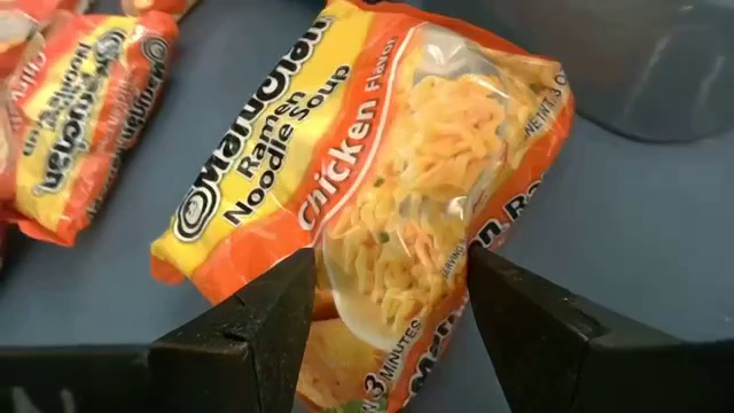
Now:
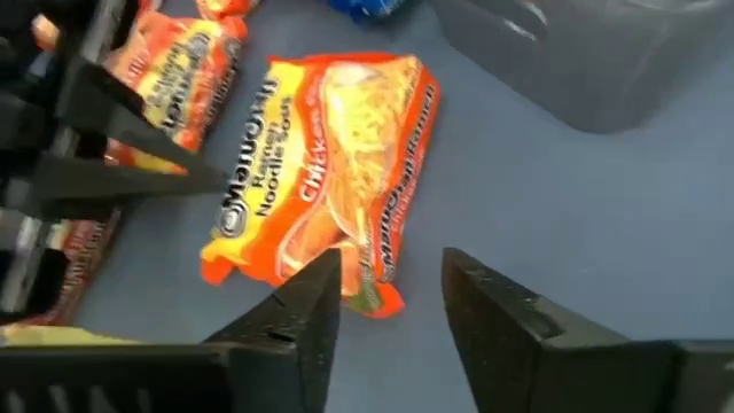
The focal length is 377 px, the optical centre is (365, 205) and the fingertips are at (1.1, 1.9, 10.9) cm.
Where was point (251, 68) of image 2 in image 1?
[185, 77]
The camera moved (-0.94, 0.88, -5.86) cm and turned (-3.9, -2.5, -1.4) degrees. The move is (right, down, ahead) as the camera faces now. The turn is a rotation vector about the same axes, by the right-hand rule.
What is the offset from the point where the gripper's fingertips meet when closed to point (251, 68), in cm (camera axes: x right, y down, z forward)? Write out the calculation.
In image 1: (185, 77)
Lens distortion: small
Corrected for the turn = (185, 77) rotated by (3.9, 2.5, 1.4) degrees = (204, 46)
Parallax in x = 204 - 251 = -47 px
Pixels from centre = 204 - 365 = -161 px
Depth = (focal length * move right - pixels from centre * move ahead) / parallax = (377 * (-0.94) - (-161) * (-5.86)) / (-47) = (-354.38 - 943.46) / (-47) = -1297.84 / (-47) = 27.6 cm
Right of the camera = (x - centre x) * depth / focal length = (251 - 365) * 27.6 / 377 = -8.3 cm
Down from the camera = (y - centre y) * depth / focal length = (68 - 205) * 27.6 / 377 = -10.0 cm
Offset = (right, down, depth) - fingertips = (-8.3, -10.0, 27.6) - (1.1, 1.9, 10.9) = (-9.4, -11.9, 16.7) cm
Between the fingers? no
